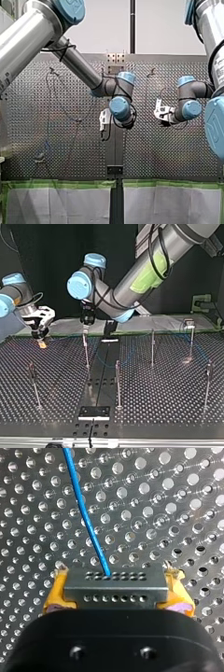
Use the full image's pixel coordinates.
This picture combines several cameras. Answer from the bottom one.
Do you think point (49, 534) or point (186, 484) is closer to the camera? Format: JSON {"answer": "point (186, 484)"}
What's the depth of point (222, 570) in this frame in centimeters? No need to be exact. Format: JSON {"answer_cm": 24}
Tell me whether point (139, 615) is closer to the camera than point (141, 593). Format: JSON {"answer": true}
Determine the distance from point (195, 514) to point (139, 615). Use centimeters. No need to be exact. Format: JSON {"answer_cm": 17}
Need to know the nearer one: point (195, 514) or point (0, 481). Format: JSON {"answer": "point (195, 514)"}
